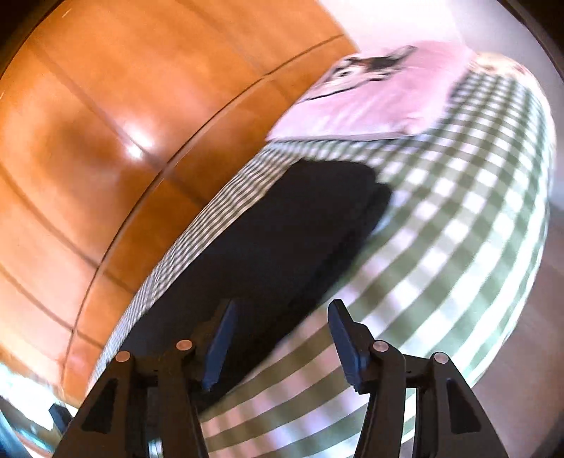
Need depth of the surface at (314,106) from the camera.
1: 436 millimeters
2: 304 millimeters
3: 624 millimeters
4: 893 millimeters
2

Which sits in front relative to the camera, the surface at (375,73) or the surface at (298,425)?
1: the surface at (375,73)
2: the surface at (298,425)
2

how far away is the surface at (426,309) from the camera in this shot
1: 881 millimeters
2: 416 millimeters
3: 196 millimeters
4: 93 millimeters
4

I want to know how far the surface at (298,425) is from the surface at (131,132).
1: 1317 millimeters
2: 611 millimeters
2

